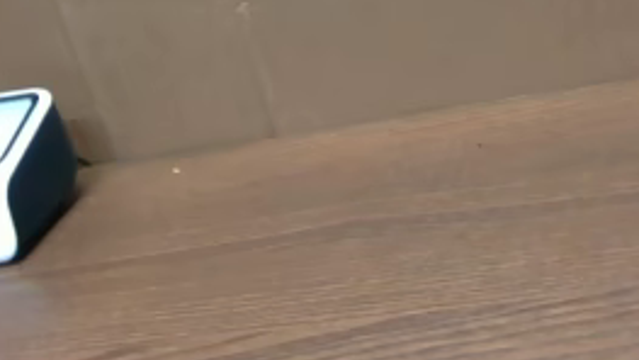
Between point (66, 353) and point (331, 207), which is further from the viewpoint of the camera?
point (331, 207)

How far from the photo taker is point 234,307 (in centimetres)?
45.7

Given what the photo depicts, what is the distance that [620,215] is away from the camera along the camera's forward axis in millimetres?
445

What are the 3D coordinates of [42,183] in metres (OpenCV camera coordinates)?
(-0.207, 0.002, 0.596)

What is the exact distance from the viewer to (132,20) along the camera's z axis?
2.070ft

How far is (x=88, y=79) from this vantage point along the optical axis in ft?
2.174

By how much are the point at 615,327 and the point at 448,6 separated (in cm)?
30.2

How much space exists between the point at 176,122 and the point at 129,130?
1.67 inches

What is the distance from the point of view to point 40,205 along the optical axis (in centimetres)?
59.3

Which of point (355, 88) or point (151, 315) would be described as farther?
point (355, 88)

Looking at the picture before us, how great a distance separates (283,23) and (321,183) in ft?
0.451

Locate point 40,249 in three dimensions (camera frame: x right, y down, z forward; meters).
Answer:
(-0.202, 0.050, 0.579)

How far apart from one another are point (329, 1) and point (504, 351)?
0.327 meters

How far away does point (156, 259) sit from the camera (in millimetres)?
528

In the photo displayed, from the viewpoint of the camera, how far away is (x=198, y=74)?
64.6cm

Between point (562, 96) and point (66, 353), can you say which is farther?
point (562, 96)

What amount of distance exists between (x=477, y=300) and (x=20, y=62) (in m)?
0.448

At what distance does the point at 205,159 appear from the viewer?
0.651 m

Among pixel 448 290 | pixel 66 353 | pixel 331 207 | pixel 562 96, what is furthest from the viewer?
pixel 562 96

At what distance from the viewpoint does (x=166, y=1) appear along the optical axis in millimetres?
620

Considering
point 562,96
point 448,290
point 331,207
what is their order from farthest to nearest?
point 562,96
point 331,207
point 448,290

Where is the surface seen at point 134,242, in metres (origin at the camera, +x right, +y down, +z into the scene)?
(-0.128, 0.042, 0.555)

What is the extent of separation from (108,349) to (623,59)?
0.421 metres
